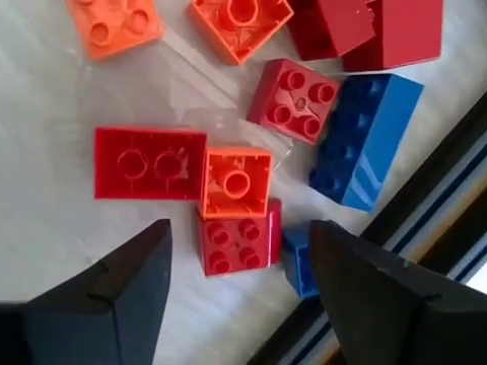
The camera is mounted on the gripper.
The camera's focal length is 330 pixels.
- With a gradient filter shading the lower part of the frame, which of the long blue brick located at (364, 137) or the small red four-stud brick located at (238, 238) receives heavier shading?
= the small red four-stud brick
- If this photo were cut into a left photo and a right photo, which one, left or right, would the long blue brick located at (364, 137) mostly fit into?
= right
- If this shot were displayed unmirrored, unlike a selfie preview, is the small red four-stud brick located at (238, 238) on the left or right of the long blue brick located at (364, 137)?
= left
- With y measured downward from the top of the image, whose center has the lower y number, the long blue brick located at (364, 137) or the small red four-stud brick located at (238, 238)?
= the long blue brick
